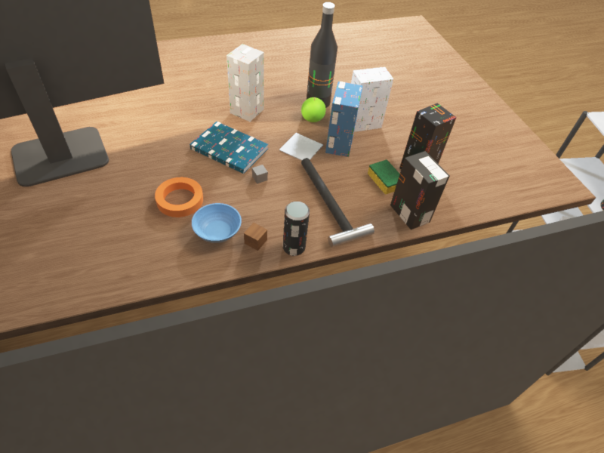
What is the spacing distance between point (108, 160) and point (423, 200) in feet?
2.651

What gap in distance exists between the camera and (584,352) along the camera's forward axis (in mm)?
2018

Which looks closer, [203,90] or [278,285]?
[203,90]

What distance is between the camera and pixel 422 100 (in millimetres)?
1504

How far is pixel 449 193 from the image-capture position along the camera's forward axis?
4.073ft

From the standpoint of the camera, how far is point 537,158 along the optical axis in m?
1.359

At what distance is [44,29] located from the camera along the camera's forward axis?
0.999 metres

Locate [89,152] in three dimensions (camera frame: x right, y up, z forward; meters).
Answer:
(-0.560, 0.196, 1.238)

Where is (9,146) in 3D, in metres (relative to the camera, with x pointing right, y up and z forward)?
(-0.775, 0.211, 1.245)

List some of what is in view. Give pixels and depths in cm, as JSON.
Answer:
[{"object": "box", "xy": [245, 81], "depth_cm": 128.1}]

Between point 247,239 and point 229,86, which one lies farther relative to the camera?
point 229,86

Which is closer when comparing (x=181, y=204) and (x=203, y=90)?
(x=181, y=204)

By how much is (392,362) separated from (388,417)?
1.505 ft

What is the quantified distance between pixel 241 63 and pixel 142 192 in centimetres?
42.7

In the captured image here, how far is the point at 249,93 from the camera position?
1.305 meters

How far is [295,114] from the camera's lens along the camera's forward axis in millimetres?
1415

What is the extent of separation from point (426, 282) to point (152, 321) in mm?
431

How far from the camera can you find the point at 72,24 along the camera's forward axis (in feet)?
3.336
